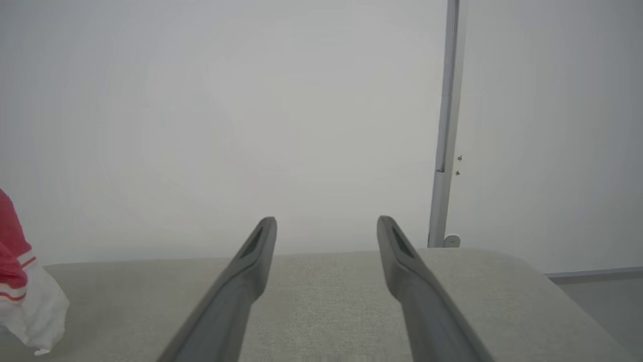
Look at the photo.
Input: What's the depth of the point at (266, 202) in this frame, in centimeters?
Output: 59.8 cm
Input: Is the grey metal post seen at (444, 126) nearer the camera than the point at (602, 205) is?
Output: yes
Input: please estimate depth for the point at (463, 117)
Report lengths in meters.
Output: 0.593 m
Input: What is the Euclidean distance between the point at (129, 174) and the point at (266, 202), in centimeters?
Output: 32.0 cm
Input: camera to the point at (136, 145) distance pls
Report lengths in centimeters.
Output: 55.3 cm
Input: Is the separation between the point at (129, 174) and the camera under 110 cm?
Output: yes
